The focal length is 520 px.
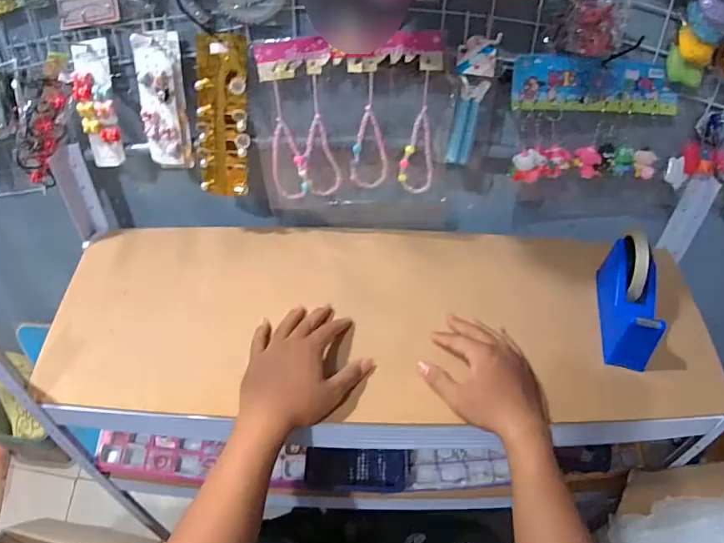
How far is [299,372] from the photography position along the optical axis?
495 mm

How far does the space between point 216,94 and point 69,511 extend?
113.5cm

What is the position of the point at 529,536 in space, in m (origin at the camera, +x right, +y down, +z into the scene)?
(0.161, 0.241, 0.415)

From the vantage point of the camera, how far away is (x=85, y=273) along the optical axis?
0.629m

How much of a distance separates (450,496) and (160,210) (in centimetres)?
60.2

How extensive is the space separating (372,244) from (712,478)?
668 millimetres

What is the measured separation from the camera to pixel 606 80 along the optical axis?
547 millimetres

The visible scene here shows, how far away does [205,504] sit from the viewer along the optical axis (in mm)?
389

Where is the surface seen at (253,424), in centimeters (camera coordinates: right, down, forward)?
(-9.9, 14.0, 45.0)

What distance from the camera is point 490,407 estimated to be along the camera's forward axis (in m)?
0.483

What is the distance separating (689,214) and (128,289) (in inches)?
31.50

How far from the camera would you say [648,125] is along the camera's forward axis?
59.0cm

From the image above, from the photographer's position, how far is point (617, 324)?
56.4cm

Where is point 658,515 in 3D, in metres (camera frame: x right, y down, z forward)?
(0.455, 0.349, 0.614)

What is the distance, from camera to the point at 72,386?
52.0 cm

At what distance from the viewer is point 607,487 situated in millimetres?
620
